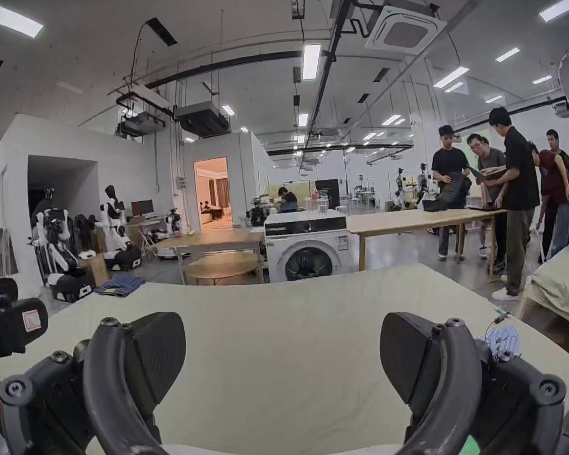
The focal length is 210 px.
Which lies at the greater depth: pixel (176, 276) or pixel (247, 269)?

pixel (176, 276)

I wonder if pixel (96, 214) is further away from the camera than pixel (444, 297). Answer yes or no.

yes

What distance is pixel (377, 259) from the camera at?

around 9.6 feet

How far is pixel (361, 272) from where the picture was taken?

around 3.6 feet

Check: pixel (351, 313) nearer than 4 feet to camera? Answer yes or no.

yes

